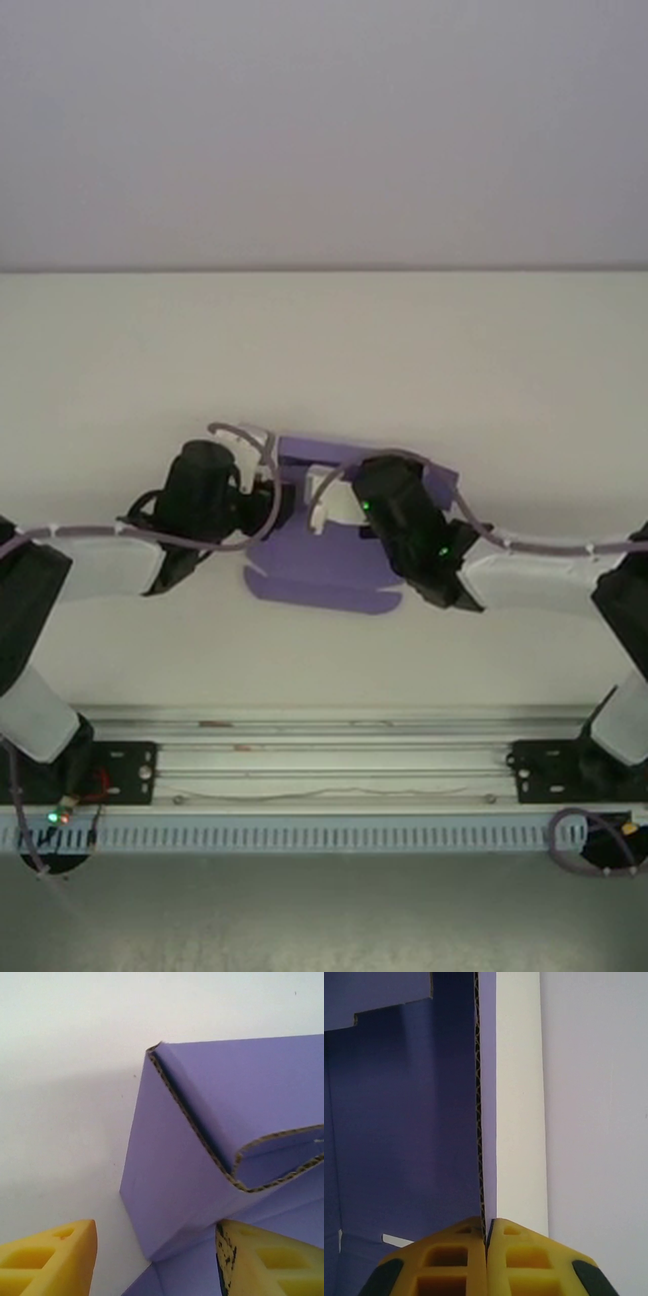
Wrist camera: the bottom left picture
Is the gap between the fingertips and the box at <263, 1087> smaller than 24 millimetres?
no

